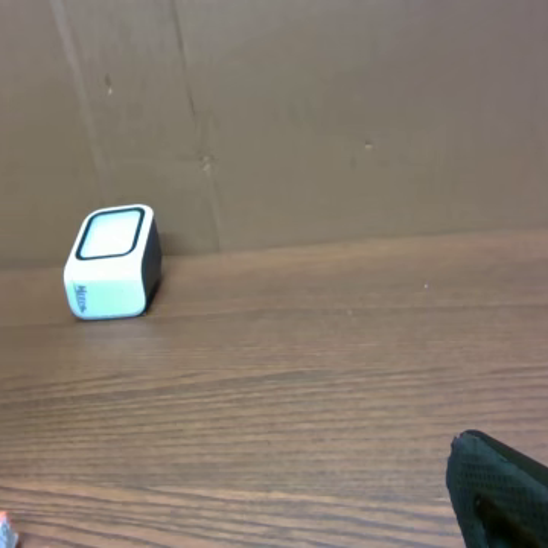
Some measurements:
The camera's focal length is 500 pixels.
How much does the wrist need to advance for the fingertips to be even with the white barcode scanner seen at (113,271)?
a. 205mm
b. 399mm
b

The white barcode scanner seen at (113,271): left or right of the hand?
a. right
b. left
b

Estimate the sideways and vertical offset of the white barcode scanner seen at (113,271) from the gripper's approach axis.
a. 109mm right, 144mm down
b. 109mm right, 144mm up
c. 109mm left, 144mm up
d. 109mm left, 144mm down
d

